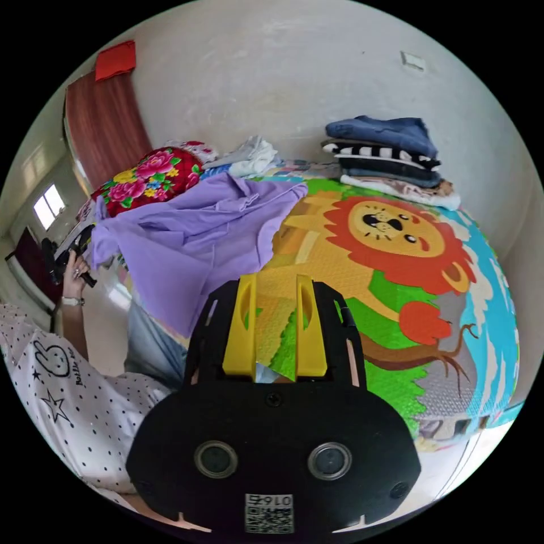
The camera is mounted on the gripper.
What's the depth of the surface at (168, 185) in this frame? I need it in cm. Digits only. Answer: 75.6
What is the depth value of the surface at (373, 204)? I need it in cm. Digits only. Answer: 42.9
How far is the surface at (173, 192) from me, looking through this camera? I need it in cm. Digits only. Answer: 78.2
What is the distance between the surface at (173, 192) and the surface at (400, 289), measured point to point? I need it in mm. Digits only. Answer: 1136
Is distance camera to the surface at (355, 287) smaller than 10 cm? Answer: No.
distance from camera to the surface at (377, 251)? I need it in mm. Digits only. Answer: 297
